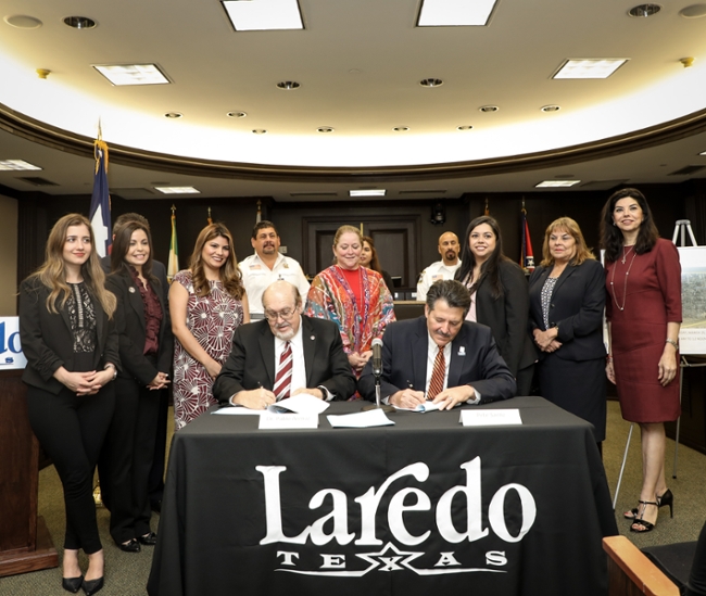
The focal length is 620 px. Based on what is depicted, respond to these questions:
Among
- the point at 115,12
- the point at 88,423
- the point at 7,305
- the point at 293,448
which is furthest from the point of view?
the point at 7,305

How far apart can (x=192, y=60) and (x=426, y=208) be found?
5798 millimetres

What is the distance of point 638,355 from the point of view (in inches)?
125

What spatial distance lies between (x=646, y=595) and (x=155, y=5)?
14.5 feet

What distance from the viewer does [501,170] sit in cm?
810

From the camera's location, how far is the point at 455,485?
2033 millimetres

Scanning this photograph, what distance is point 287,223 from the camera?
34.6 ft

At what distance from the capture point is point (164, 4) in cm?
425

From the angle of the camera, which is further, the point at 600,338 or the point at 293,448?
the point at 600,338

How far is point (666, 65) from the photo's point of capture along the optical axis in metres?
5.66

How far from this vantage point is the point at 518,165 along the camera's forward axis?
7.90 metres

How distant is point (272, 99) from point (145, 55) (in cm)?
153

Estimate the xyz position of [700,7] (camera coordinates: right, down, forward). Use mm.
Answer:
(2465, -2068, 4422)

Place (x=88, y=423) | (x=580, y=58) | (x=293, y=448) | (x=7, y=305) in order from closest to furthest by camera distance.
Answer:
(x=293, y=448)
(x=88, y=423)
(x=580, y=58)
(x=7, y=305)

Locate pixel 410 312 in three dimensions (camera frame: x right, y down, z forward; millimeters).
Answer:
(541, 134, 5906)

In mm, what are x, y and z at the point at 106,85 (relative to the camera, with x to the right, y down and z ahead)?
(-2333, -2019, 5902)

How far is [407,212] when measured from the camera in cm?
1043

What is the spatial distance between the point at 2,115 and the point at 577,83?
17.4ft

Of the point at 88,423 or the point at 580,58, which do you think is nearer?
the point at 88,423

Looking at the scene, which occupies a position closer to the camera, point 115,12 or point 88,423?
point 88,423

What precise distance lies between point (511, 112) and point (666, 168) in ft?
8.61

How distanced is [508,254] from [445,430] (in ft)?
28.0

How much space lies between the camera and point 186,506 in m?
1.99
